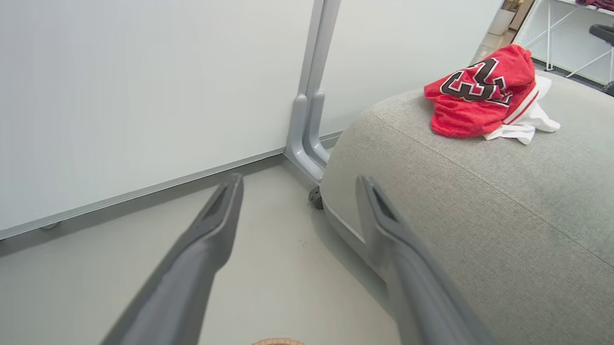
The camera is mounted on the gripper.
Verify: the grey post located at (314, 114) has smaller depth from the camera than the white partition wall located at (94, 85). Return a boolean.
False

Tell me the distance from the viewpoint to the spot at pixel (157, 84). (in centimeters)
47.8

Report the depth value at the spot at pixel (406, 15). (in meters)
0.828

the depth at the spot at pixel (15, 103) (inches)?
14.1

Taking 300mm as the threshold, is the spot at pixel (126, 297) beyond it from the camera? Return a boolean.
True

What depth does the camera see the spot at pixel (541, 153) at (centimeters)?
42.7

